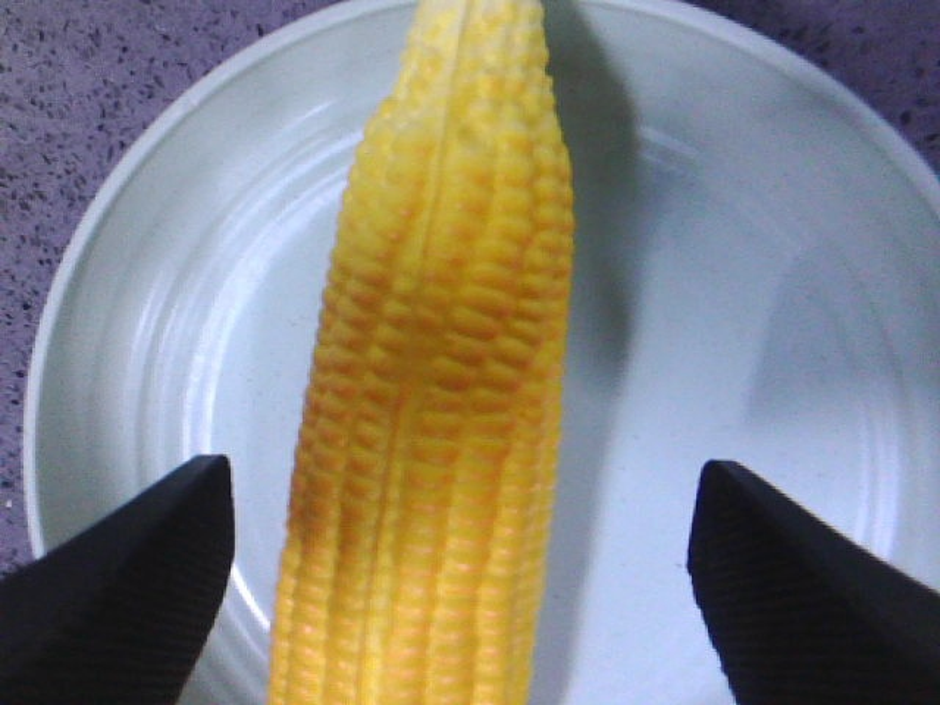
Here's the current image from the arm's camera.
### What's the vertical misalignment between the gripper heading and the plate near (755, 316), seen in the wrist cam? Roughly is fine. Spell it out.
two centimetres up

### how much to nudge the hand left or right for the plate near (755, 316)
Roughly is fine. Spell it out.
six centimetres to the right

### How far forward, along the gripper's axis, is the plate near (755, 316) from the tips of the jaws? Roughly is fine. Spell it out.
four centimetres

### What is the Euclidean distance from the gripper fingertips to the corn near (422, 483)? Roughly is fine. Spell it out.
one centimetre

